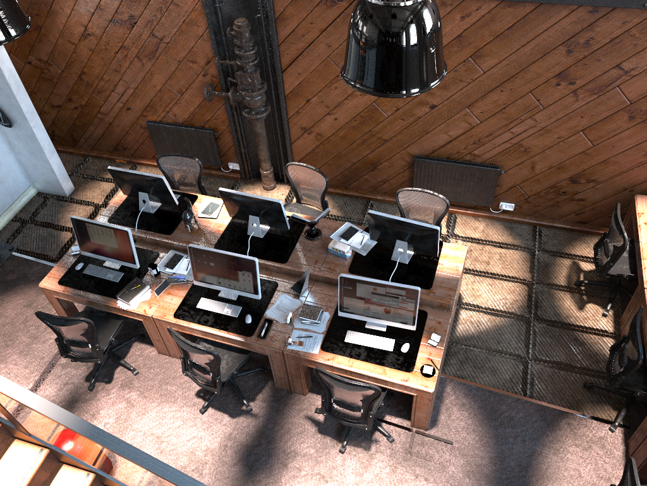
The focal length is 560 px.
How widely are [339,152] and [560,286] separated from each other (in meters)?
3.07

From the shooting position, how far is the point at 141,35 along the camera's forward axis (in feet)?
22.2

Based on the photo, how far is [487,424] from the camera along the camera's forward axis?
5.22m

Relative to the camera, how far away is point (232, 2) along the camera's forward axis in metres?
6.31

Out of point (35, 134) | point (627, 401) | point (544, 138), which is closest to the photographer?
point (627, 401)

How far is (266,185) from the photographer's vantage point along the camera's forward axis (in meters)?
7.69

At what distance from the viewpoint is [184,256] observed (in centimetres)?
592

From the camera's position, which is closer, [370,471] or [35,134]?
[370,471]

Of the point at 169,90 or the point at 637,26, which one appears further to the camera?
the point at 169,90

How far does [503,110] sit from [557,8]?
1165 mm

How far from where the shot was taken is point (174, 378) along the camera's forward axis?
577 cm

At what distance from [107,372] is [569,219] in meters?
5.59

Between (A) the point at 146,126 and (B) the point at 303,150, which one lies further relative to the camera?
(A) the point at 146,126

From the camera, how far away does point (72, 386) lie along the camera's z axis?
5782mm

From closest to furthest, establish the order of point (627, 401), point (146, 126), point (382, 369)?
point (382, 369), point (627, 401), point (146, 126)

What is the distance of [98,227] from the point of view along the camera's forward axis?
5.59 meters

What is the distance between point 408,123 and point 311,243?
74.0 inches

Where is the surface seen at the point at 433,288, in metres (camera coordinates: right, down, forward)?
(1.07, 0.44, 5.44)

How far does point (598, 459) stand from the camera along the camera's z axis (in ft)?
16.1

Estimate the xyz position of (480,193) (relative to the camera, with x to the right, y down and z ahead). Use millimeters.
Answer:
(1914, -597, 6829)

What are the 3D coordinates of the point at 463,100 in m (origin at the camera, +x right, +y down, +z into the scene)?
(1.53, -1.55, 6.11)

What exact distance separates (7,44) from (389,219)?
5854mm

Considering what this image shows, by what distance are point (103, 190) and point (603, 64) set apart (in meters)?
6.45
